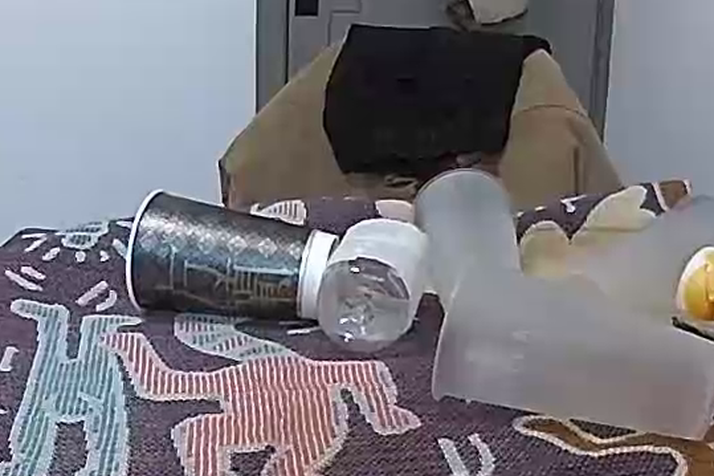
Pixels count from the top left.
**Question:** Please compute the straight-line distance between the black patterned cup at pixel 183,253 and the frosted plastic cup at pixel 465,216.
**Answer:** approx. 215 millimeters

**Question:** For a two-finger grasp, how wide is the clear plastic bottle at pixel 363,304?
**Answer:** approx. 64 millimeters

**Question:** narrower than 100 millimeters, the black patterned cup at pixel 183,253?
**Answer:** yes

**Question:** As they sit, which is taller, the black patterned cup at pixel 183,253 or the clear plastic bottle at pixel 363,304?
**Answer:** the black patterned cup

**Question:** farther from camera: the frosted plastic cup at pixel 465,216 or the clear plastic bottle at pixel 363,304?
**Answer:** the frosted plastic cup

